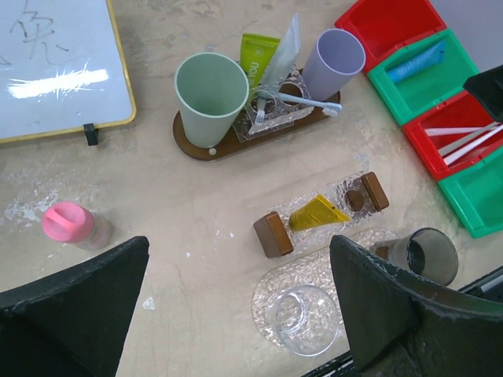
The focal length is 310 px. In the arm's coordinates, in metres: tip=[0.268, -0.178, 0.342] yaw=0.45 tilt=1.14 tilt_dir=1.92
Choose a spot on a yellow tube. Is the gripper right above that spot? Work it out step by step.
Yellow tube: at (318, 212)
Spot straight below the gripper: (199, 270)
Error right in the picture: about 0.130 m
Error up in the picture: about 0.063 m
Picture right, in the arm's axes = (cos(yaw), sin(yaw)) = (cos(0.45), sin(0.45)) = (0.900, 0.435)
Picture up, in the arm's axes = (-sin(yaw), cos(yaw)) = (-0.435, 0.900)
Move = error right * picture right + error up * picture up = 0.130 * (0.900, 0.435) + 0.063 * (-0.435, 0.900) = (0.090, 0.113) m
Target = tip + move = (0.268, -0.178) + (0.090, 0.113) = (0.358, -0.065) m
Distance to move = sqrt(0.090^2 + 0.113^2) = 0.144 m
Lined up (within 0.02 m)? 0.144 >= 0.02, so no
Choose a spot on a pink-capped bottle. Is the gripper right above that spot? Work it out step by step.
Pink-capped bottle: at (68, 223)
Spot straight below the gripper: (199, 270)
Error right in the picture: about -0.140 m
Error up in the picture: about 0.039 m
Picture right, in the arm's axes = (cos(yaw), sin(yaw)) = (cos(0.45), sin(0.45)) = (0.900, 0.435)
Picture up, in the arm's axes = (-sin(yaw), cos(yaw)) = (-0.435, 0.900)
Move = error right * picture right + error up * picture up = -0.140 * (0.900, 0.435) + 0.039 * (-0.435, 0.900) = (-0.143, -0.026) m
Target = tip + move = (0.268, -0.178) + (-0.143, -0.026) = (0.125, -0.204) m
Distance to move = sqrt((-0.143)^2 + (-0.026)^2) = 0.145 m
Lined up (within 0.02 m)? 0.145 >= 0.02, so no
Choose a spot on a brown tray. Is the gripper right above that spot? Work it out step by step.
Brown tray: at (229, 145)
Spot straight below the gripper: (199, 270)
Error right in the picture: about 0.036 m
Error up in the picture: about 0.190 m
Picture right, in the arm's axes = (cos(yaw), sin(yaw)) = (cos(0.45), sin(0.45)) = (0.900, 0.435)
Picture up, in the arm's axes = (-sin(yaw), cos(yaw)) = (-0.435, 0.900)
Move = error right * picture right + error up * picture up = 0.036 * (0.900, 0.435) + 0.190 * (-0.435, 0.900) = (-0.050, 0.187) m
Target = tip + move = (0.268, -0.178) + (-0.050, 0.187) = (0.218, 0.009) m
Distance to move = sqrt((-0.050)^2 + 0.187^2) = 0.194 m
Lined up (within 0.02 m)? 0.194 >= 0.02, so no
